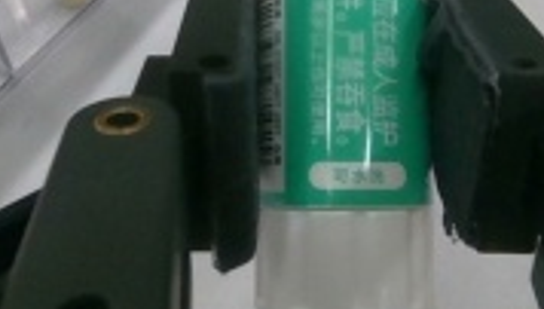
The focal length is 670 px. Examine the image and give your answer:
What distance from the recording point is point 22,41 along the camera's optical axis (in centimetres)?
20.4

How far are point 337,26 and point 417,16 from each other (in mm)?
13

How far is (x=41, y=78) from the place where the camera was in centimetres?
21.2

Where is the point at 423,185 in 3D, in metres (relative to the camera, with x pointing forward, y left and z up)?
(0.098, -0.022, -0.004)

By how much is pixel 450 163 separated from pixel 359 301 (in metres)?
0.023

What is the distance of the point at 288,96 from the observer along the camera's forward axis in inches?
3.75

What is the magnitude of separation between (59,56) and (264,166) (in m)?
0.140

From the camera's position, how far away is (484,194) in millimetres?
83

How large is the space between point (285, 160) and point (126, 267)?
1.62 inches

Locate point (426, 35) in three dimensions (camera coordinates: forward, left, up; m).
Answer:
(0.095, -0.023, 0.017)

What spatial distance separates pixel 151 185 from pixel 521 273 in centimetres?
15.1

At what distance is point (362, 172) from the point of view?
95mm

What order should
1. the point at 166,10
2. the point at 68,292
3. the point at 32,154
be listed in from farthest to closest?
the point at 166,10 → the point at 32,154 → the point at 68,292

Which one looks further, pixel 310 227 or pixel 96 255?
pixel 310 227

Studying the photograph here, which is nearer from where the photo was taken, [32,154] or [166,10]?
[32,154]

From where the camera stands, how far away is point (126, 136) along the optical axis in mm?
75

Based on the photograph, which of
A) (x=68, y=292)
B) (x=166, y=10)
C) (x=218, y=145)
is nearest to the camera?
(x=68, y=292)

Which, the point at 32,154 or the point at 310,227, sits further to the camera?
the point at 32,154

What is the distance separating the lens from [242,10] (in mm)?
94

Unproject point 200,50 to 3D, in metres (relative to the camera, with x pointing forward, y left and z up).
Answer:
(0.085, 0.009, 0.013)

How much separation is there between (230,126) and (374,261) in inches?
1.19

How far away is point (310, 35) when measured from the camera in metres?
0.093

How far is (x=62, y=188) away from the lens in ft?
0.222
